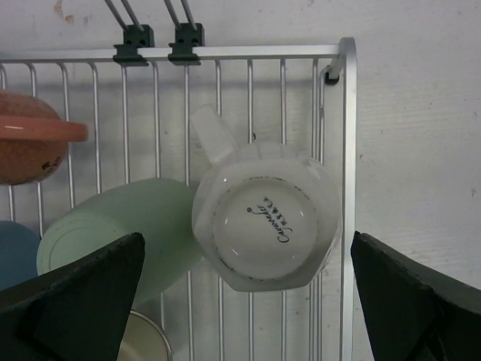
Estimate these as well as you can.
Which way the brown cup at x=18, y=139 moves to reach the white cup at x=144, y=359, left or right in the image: right.
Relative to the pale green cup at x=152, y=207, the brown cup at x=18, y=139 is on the left in the image.
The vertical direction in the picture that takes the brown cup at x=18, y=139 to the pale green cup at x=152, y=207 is down.
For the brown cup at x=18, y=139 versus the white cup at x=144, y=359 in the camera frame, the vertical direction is up.
